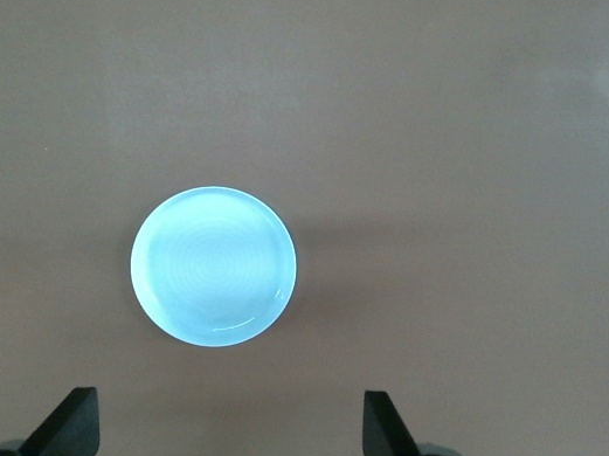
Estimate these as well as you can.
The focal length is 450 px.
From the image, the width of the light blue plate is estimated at 18.3 cm.
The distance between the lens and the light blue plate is 51.8 cm.
